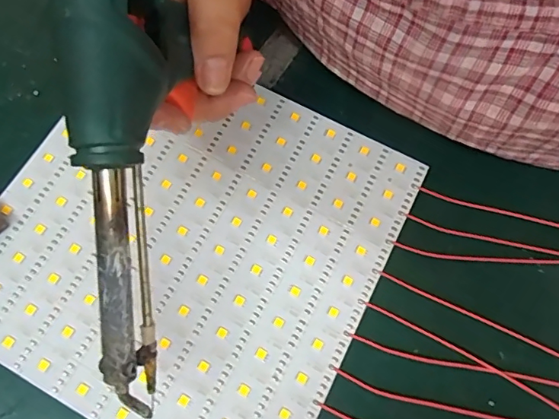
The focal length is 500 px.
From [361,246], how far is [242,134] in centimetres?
9.9

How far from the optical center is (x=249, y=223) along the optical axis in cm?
29.0

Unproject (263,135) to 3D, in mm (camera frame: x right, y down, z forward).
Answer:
(-10, -47, 306)

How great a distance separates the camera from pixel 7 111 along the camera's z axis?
300mm

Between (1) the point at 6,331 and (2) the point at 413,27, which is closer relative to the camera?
(2) the point at 413,27

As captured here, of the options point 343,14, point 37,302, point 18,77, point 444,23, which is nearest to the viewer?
point 444,23

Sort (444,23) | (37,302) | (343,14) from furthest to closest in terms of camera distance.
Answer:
(37,302) > (343,14) > (444,23)

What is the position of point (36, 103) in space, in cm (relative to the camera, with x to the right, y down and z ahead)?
(-15.7, -6.8, 30.4)

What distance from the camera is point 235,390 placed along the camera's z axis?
259 millimetres

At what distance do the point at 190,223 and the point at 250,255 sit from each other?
4.0 cm

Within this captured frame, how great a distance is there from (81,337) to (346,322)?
142mm

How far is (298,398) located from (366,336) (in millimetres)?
49

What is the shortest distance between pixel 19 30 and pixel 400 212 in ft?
0.909

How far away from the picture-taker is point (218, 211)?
11.44 inches

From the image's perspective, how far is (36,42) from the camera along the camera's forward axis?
0.318 m

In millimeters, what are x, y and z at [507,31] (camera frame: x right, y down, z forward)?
(93, -73, 206)

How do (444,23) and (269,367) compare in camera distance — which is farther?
(269,367)

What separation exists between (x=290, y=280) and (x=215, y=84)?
119 mm

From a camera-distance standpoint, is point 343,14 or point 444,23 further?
point 343,14

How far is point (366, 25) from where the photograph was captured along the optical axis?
23.3 cm

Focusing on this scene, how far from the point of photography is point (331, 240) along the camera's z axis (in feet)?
0.956

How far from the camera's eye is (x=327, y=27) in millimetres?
255

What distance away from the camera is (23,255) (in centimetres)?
26.8
